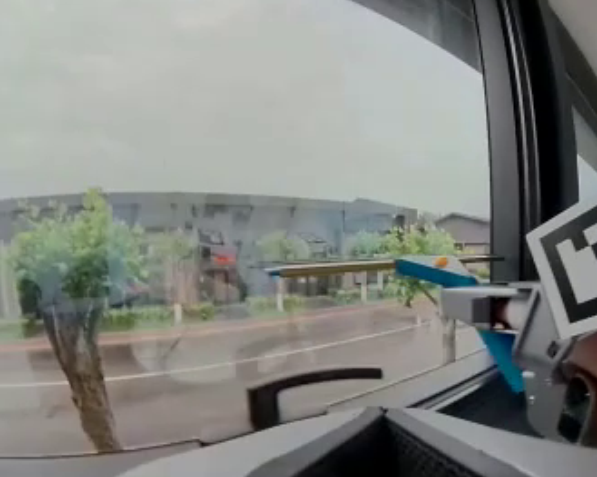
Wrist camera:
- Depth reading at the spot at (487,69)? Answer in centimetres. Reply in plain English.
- From the lens, the spot at (487,69) is about 37 cm away.
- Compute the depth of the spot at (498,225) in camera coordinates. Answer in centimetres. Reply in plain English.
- The spot at (498,225) is at a depth of 35 cm.
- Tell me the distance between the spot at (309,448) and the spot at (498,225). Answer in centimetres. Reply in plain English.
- Between the spot at (309,448) and the spot at (498,225), the distance is 43 cm.
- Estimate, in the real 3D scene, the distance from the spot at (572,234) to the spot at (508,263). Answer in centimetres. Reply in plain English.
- Going straight from the spot at (572,234) to the spot at (508,263) covers 30 cm.
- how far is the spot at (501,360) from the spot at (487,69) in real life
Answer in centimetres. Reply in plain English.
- The straight-line distance between the spot at (487,69) and the spot at (501,360) is 48 cm.
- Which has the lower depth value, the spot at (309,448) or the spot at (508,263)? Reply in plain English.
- Of the spot at (309,448) and the spot at (508,263), nearest the camera position is the spot at (309,448).
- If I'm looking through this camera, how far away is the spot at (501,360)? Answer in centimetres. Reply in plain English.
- From where the picture was taken, the spot at (501,360) is about 16 cm away.
